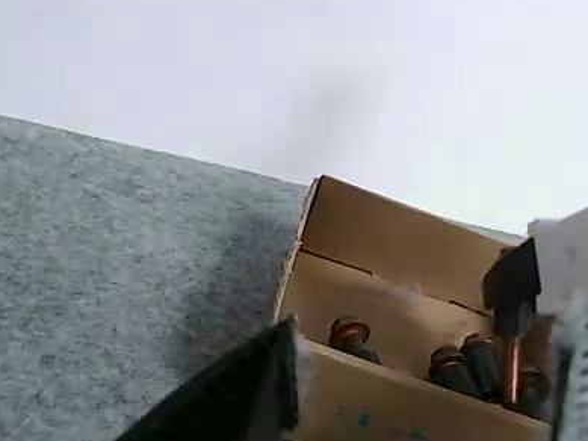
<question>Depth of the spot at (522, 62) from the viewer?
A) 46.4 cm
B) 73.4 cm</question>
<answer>A) 46.4 cm</answer>
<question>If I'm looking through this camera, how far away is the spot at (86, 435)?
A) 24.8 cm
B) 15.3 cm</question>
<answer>A) 24.8 cm</answer>
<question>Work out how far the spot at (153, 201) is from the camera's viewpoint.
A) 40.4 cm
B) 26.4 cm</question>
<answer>A) 40.4 cm</answer>
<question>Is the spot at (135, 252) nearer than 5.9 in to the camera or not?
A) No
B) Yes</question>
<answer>A) No</answer>
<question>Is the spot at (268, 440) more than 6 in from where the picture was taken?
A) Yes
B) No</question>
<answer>B) No</answer>
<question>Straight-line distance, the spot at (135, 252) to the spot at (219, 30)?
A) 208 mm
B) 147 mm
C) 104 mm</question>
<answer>B) 147 mm</answer>
